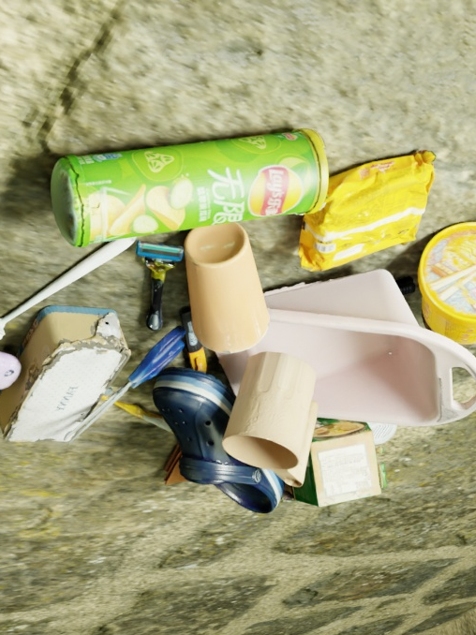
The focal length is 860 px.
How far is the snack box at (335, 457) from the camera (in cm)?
103.6
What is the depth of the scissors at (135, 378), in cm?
90.0
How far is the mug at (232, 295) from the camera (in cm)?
81.8
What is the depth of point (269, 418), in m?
0.89
